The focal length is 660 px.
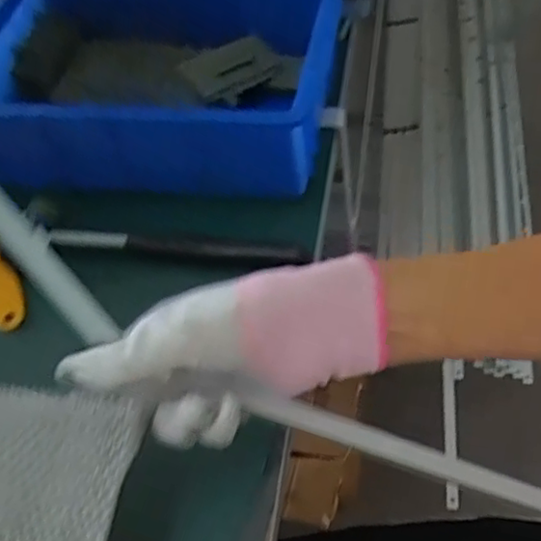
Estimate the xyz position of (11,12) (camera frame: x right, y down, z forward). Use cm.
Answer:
(-22.6, -22.7, 63.0)

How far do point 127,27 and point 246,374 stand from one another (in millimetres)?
448

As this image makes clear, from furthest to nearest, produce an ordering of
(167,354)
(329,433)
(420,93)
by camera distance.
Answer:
(420,93) > (329,433) > (167,354)

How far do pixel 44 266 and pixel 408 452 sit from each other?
21.3cm

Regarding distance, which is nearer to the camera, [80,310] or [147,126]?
[80,310]

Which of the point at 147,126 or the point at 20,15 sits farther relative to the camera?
the point at 20,15

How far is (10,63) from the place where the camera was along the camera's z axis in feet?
1.977

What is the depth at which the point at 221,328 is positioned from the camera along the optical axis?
0.316 metres

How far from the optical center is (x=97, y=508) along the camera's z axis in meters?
0.324

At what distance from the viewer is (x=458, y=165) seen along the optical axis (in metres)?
0.790

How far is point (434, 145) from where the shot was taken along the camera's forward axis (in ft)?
2.680

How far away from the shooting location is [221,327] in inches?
12.45

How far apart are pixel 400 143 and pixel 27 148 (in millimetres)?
445

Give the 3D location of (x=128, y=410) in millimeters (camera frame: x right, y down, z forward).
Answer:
(-71, 71, 340)

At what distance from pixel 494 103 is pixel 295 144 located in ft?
1.511

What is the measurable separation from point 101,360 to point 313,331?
100mm

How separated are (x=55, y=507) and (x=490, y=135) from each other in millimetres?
686

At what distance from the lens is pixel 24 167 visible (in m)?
0.573

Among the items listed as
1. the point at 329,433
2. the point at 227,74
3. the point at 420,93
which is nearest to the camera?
the point at 329,433

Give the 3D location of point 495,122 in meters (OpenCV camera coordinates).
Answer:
(0.287, -0.189, 0.826)

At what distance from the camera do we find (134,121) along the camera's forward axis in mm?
492

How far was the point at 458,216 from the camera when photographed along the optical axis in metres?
0.706

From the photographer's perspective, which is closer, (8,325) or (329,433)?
(329,433)
